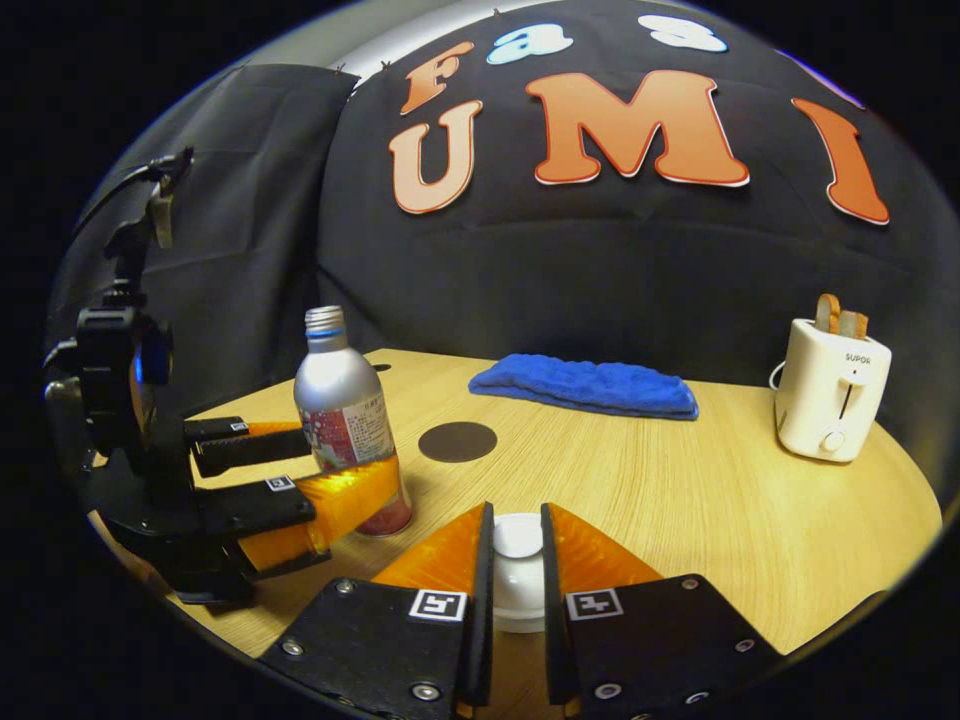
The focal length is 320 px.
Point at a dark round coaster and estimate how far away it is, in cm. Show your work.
Pixel: (457, 441)
Edges: (418, 442), (496, 442)
Span in the image = 496 - 418 = 78 px
Real span ≈ 9.9 cm
Depth = focal length · real span / span in the image = 320 · 9.9 / 78 = 40.6 cm
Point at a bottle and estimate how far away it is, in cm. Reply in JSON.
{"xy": [345, 420], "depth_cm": 17.8}
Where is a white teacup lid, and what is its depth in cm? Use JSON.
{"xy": [518, 595], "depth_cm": 9.0}
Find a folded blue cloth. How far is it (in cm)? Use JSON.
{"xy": [585, 385], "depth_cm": 48.6}
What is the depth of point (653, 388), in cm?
46.2
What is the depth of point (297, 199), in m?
0.717
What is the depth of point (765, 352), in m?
0.419
